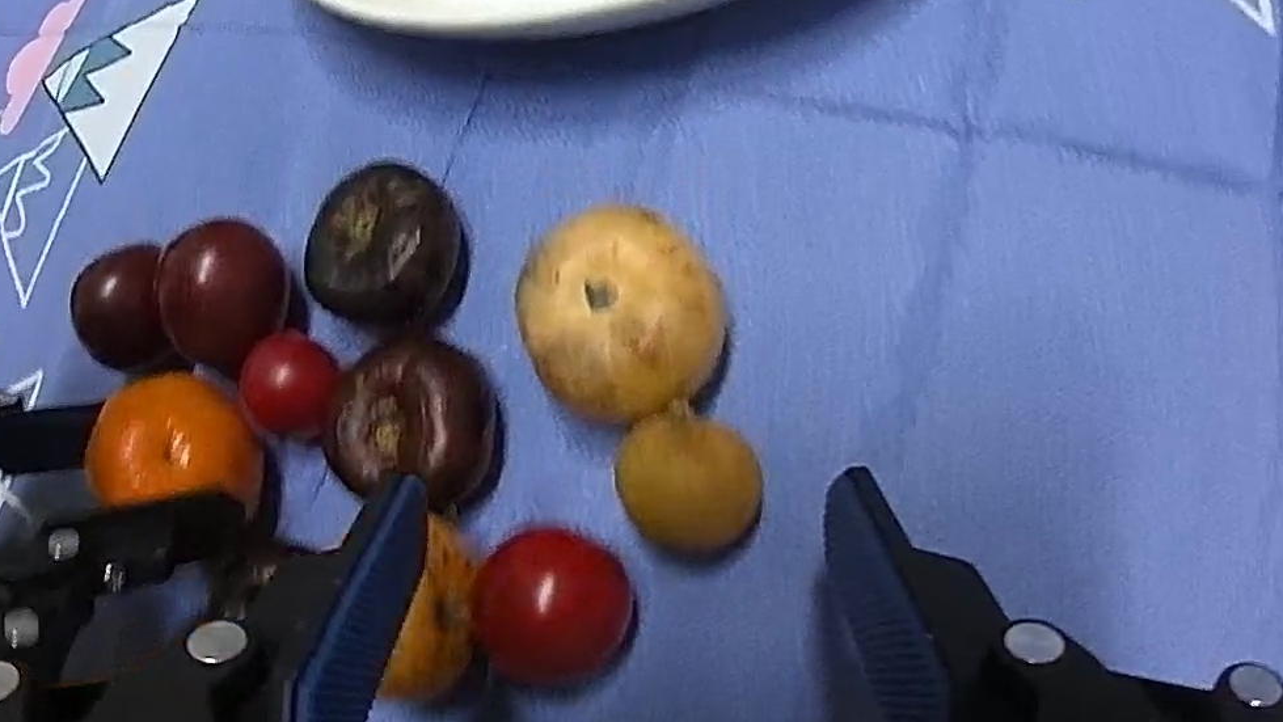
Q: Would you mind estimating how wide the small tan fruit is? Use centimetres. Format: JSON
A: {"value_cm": 3.0}
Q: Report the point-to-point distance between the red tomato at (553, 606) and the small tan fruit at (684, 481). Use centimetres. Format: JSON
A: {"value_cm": 3.4}
